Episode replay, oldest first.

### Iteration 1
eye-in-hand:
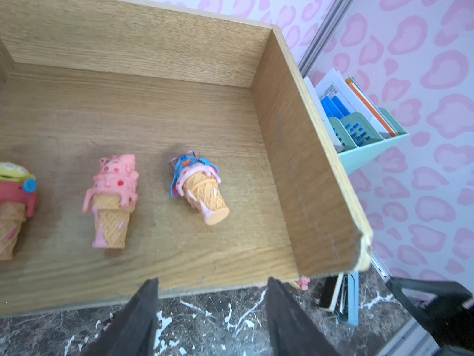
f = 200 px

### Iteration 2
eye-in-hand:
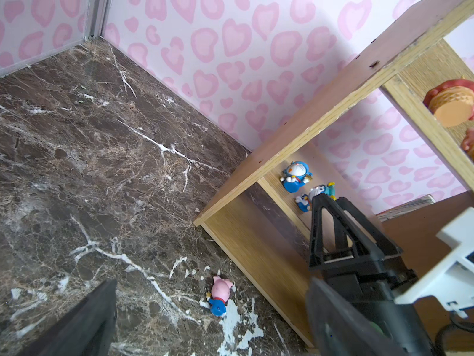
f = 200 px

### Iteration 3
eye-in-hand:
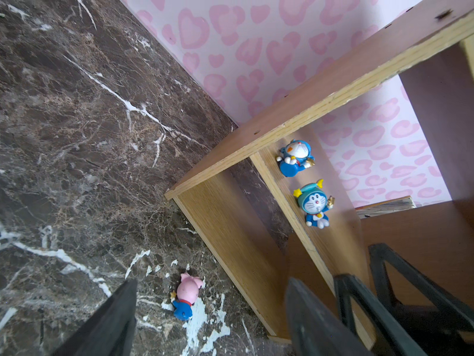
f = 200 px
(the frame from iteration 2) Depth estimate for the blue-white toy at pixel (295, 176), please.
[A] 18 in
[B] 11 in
[B]

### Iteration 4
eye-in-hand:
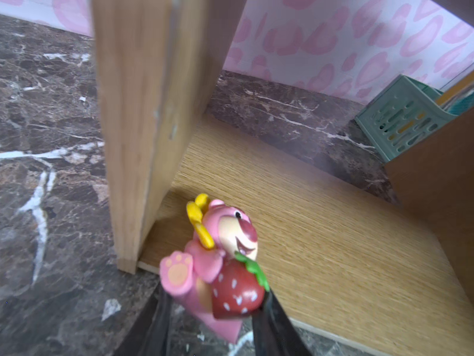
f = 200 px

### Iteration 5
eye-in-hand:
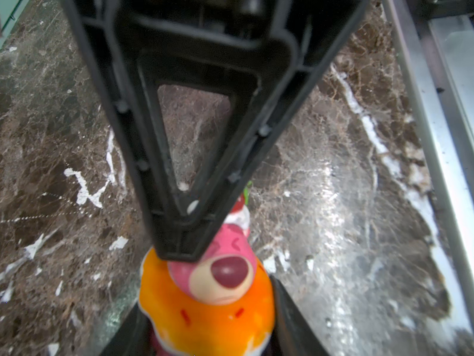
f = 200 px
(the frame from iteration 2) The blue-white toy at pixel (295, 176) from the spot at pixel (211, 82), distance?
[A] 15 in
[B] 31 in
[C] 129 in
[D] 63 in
[A]
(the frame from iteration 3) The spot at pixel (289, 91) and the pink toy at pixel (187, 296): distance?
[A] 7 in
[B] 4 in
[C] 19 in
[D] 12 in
[C]
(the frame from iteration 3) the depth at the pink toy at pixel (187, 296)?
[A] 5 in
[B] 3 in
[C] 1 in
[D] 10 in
[D]
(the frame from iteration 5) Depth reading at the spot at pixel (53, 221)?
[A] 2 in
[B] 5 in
[B]
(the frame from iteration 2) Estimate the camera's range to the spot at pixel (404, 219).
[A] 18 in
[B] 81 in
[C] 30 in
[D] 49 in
[A]
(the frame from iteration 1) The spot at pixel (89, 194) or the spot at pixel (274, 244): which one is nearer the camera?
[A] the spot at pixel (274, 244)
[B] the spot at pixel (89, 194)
[B]
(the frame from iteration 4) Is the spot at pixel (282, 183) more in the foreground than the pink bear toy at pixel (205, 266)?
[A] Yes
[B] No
[B]
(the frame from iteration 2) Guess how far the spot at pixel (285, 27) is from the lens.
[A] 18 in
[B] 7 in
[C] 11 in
[A]
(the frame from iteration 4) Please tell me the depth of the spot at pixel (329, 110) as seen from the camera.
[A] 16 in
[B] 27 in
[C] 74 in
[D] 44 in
[A]
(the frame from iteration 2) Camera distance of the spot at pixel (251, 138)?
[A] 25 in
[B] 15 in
[A]
